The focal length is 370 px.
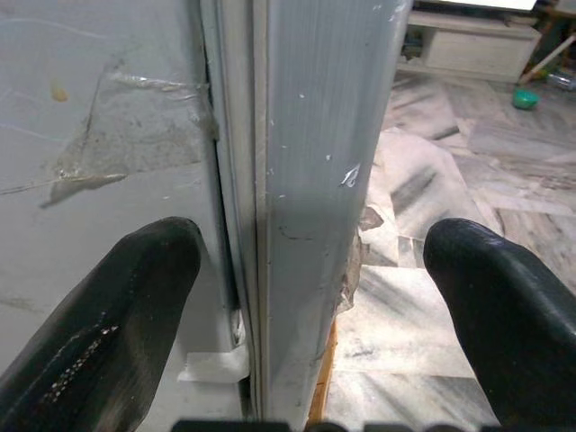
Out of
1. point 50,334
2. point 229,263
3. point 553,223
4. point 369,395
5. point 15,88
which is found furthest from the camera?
point 553,223

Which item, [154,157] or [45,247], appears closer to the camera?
[154,157]

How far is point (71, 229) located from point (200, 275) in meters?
0.04

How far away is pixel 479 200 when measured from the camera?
4.179ft

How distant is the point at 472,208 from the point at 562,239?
28.6 centimetres

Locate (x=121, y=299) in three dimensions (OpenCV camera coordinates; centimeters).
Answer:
(-2.9, 1.4, 6.3)

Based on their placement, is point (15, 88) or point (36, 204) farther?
point (36, 204)

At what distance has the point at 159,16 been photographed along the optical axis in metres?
0.07

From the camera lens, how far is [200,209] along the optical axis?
10.4 cm

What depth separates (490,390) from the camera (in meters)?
0.07

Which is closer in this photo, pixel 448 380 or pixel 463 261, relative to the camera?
pixel 463 261

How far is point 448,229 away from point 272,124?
53 millimetres

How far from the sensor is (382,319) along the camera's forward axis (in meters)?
0.92

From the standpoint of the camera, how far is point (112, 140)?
89 mm

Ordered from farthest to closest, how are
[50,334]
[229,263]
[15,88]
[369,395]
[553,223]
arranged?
[553,223]
[369,395]
[229,263]
[15,88]
[50,334]

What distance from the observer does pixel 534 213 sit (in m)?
1.25

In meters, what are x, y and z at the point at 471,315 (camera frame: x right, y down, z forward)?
(0.040, 0.022, 0.080)

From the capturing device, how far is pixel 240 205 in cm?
10.0

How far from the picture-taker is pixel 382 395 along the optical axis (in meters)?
0.79

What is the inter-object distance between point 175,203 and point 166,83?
0.114 ft

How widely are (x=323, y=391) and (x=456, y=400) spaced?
0.30 metres

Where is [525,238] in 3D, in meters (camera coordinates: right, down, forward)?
(0.750, 0.069, 1.159)
